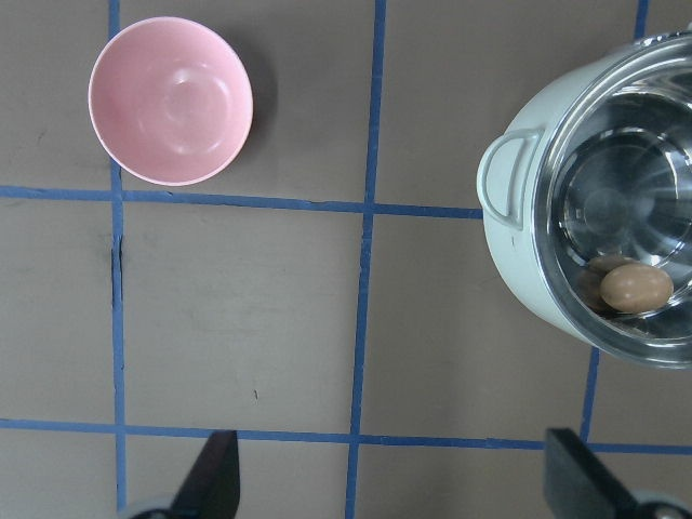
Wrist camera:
Estimate the distance from the fingertips to the pink bowl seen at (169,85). In meters, please.
0.404 m
How far do I shift left or right to line up with the tan egg seen at (635,287) (meters)?
right 0.231 m
What's the approach-axis offset to the tan egg seen at (635,287) from the fingertips (meters)?
0.265 m
